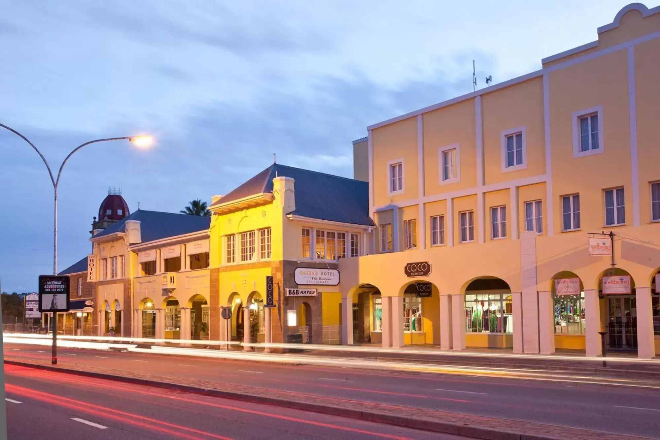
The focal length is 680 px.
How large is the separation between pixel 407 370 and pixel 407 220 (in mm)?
14475

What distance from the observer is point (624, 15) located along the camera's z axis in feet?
94.8

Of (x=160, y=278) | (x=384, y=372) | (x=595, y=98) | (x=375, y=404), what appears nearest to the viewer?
(x=375, y=404)

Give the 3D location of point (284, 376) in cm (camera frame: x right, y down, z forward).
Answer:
(-151, 513, 2233)

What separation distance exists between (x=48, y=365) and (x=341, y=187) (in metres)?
22.9

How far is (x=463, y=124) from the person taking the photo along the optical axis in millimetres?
34938

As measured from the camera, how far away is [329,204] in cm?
4072

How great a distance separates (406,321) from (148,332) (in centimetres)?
2299

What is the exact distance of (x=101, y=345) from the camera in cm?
4388

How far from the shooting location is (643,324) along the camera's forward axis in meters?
25.4

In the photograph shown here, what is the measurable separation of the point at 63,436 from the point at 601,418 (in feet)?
29.7

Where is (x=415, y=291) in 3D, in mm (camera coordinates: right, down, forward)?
(4710, 3922, 37344)

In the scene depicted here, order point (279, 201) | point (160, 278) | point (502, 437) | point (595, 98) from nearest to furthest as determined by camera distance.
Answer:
point (502, 437) < point (595, 98) < point (279, 201) < point (160, 278)

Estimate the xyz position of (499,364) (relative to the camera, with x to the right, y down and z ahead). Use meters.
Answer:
(6.12, 5.24, 24.66)

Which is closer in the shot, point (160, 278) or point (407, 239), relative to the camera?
point (407, 239)

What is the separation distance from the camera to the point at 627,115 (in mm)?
28188

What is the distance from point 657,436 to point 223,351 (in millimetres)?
28496

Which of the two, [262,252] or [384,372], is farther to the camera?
[262,252]

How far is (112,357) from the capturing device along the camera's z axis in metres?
34.4

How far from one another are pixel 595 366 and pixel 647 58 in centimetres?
1317

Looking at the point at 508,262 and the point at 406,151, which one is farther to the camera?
the point at 406,151

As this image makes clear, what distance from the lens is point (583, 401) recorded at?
14.4 metres

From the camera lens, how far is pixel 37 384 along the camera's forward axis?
19984mm
